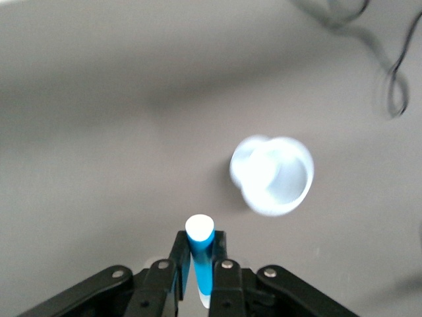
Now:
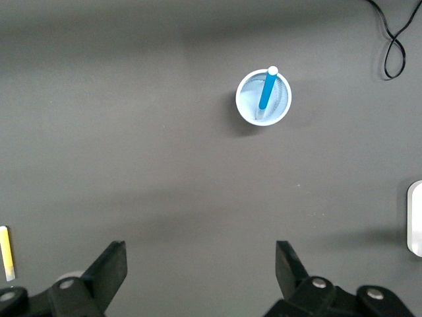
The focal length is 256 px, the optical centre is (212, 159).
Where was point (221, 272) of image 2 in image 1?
out of view
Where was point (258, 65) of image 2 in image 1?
[248, 123]
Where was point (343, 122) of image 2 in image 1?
[354, 172]
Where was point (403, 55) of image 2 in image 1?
[404, 89]
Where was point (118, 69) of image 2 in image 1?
[65, 154]
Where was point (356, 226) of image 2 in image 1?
[384, 282]
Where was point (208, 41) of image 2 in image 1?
[182, 101]
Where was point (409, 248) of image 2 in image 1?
out of view
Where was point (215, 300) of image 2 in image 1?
out of view
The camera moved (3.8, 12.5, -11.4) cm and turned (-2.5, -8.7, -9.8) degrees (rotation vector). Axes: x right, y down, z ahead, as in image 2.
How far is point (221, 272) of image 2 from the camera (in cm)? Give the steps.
Match in image 1: out of view, so can't triangulate
Estimated depth ≈ 58.3 cm
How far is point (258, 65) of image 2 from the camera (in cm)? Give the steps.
Match in image 1: (248, 123)
Lens distortion: small
Without the rotation = (248, 123) rotated by (2.5, 8.7, 9.8) degrees = (296, 120)
Parallax in y = 120 - 65 = 55 px
Pixels from centre = 120 - 159 = -39 px
Depth = (focal length · move down - pixels from centre · move ahead) / parallax = (256 · 12.5 - (-39) · (-11.4)) / 55 = (3200 - 444.6) / 55 = 2755.4 / 55 = 50.1 cm
